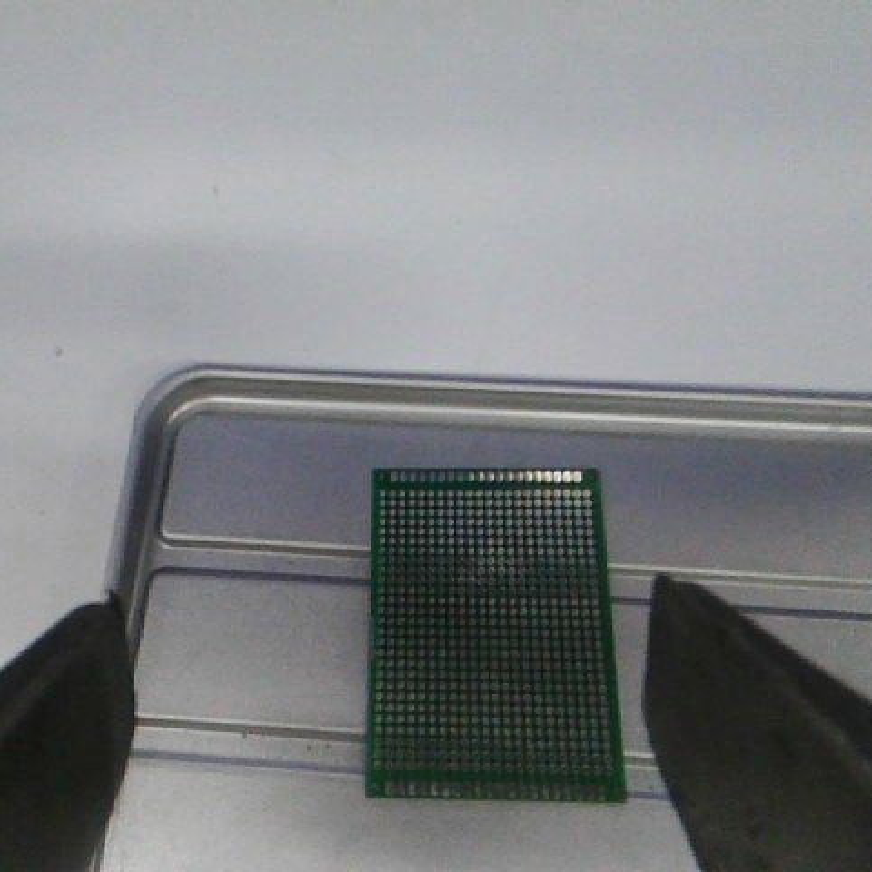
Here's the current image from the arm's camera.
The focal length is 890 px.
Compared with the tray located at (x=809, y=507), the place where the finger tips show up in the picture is lower.
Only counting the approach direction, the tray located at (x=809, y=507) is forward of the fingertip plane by 4 inches.
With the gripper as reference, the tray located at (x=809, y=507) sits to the right.
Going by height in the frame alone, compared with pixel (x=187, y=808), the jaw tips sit higher.
